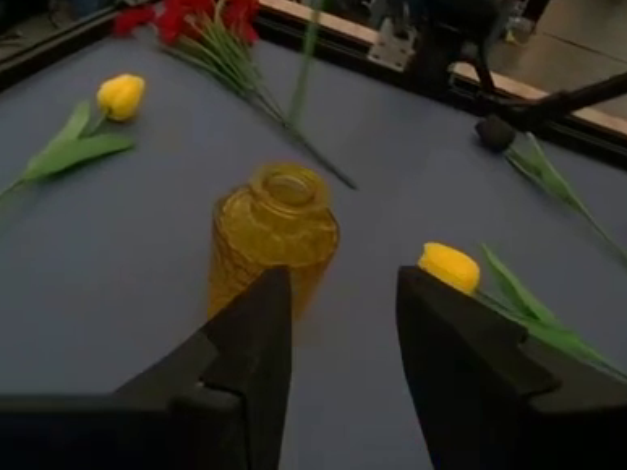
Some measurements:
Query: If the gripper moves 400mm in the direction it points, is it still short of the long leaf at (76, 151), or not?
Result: no
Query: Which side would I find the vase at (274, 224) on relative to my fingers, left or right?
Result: left
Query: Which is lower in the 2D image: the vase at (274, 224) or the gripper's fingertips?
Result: the gripper's fingertips
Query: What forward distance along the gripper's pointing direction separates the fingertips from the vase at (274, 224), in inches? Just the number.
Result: 6.6
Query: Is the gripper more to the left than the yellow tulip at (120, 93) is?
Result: no
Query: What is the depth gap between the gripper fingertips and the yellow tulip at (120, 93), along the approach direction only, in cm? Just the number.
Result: 37.0
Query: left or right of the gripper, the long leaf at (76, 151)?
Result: left
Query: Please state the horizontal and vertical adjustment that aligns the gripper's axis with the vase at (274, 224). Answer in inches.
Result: left 1.0, down 2.1
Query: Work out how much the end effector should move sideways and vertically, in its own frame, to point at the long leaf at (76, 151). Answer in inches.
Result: left 7.4, down 1.8
